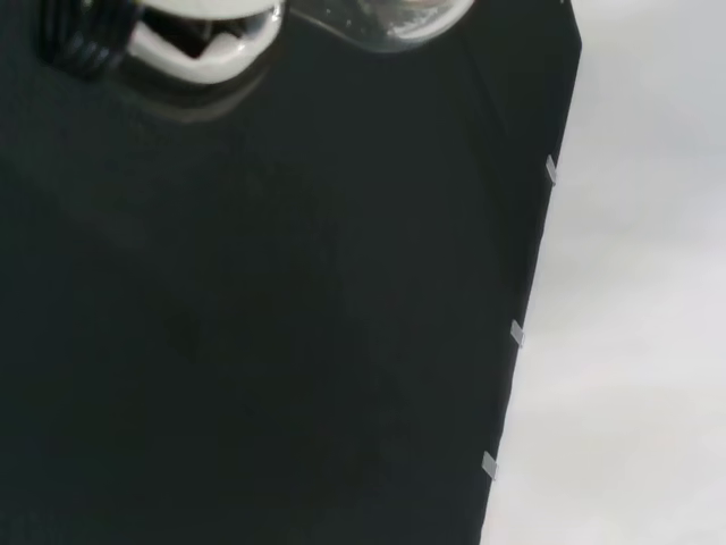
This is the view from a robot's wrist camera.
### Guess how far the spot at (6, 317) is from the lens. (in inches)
12.1 inches

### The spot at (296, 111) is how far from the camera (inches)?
18.9 inches

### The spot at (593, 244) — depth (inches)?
35.7 inches

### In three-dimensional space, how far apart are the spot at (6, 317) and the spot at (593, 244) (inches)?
29.7 inches

